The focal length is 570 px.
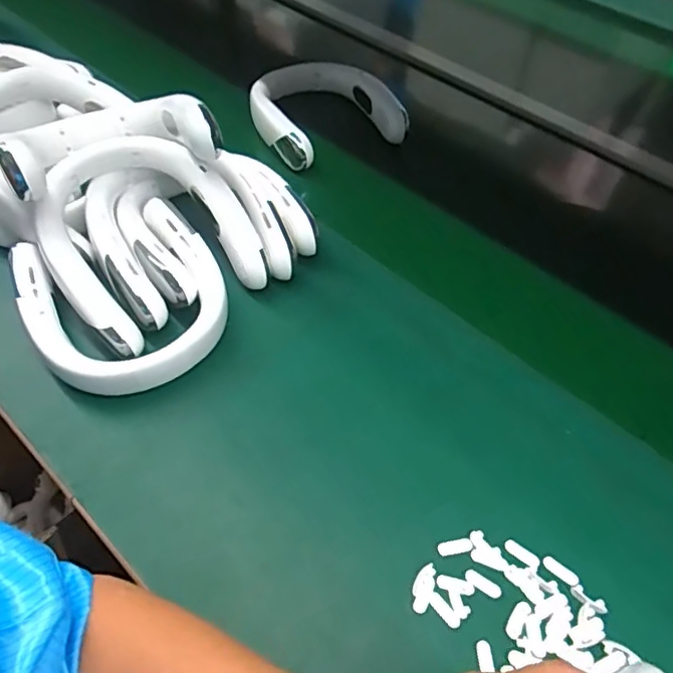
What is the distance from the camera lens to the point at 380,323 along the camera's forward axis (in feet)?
1.908

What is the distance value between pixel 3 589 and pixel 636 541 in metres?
0.450

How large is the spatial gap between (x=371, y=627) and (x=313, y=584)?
0.053 meters

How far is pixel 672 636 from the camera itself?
0.418m

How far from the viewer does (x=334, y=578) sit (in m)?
0.441

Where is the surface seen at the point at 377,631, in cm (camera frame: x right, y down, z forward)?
(3.0, 21.8, 41.7)

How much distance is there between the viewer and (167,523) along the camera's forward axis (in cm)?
45.8

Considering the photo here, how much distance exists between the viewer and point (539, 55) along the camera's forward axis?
1.672 meters

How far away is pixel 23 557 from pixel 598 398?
58.4 cm

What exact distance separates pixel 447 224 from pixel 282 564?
43.9cm

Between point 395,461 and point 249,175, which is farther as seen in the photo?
point 249,175

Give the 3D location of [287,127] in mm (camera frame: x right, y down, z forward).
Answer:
(-64, -274, 740)

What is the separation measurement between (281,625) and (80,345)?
0.311 meters

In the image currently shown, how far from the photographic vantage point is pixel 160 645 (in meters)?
0.335

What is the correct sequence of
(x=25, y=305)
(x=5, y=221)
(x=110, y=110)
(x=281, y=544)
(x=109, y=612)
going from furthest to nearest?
(x=110, y=110)
(x=5, y=221)
(x=25, y=305)
(x=281, y=544)
(x=109, y=612)

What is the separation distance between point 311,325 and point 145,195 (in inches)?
10.33

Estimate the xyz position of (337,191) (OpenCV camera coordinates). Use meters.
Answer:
(0.001, -0.194, 0.756)

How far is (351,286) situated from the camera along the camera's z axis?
0.613m

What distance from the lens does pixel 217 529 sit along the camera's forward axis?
0.459 m

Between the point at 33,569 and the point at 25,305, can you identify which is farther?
the point at 25,305

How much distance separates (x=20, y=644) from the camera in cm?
27.6

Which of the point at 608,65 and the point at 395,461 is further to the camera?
the point at 608,65

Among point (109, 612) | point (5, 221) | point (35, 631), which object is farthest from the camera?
point (5, 221)
